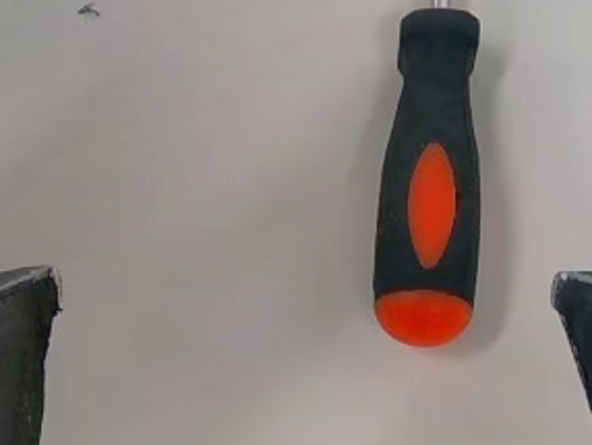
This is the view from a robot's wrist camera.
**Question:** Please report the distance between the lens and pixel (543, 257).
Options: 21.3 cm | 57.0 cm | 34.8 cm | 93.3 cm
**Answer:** 21.3 cm

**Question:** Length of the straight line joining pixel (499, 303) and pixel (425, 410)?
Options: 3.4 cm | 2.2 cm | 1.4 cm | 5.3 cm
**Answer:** 3.4 cm

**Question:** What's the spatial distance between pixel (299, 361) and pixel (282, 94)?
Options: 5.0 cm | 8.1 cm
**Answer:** 8.1 cm

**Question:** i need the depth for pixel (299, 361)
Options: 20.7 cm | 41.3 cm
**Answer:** 20.7 cm

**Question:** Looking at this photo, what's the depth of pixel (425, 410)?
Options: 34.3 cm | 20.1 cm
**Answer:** 20.1 cm

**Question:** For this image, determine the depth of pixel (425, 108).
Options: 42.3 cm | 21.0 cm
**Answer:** 21.0 cm

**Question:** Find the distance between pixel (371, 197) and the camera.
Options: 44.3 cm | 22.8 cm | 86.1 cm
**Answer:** 22.8 cm

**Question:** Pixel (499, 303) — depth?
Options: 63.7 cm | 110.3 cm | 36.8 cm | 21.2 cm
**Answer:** 21.2 cm

